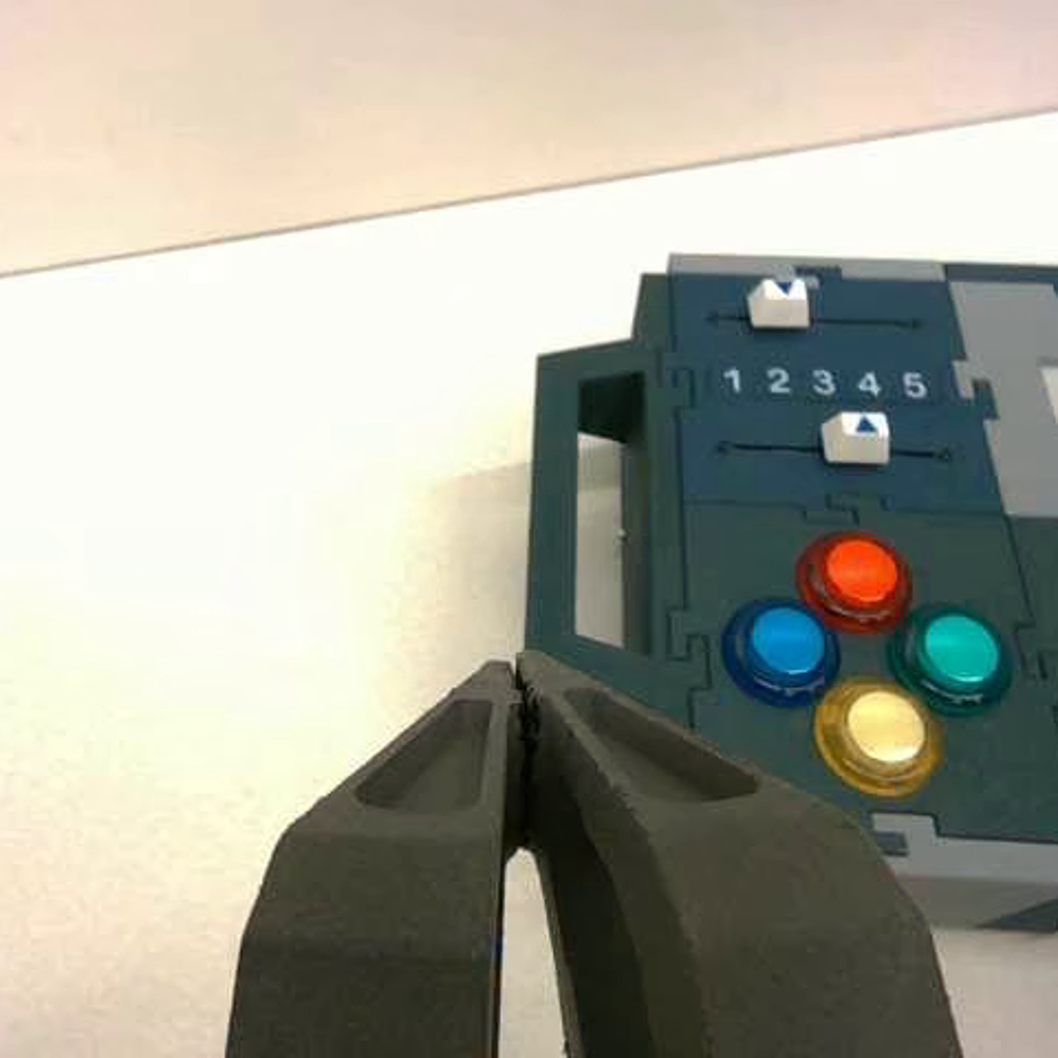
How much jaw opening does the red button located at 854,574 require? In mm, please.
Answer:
31 mm
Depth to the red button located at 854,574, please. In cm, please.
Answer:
27.5 cm
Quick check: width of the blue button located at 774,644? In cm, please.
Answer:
3.1 cm
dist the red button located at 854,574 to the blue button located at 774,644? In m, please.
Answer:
0.034 m
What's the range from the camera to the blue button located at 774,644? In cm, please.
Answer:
26.5 cm
